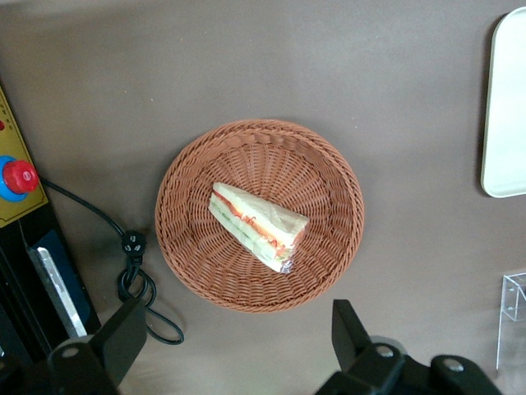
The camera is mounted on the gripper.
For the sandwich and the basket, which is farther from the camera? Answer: the basket
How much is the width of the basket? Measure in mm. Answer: 290 mm
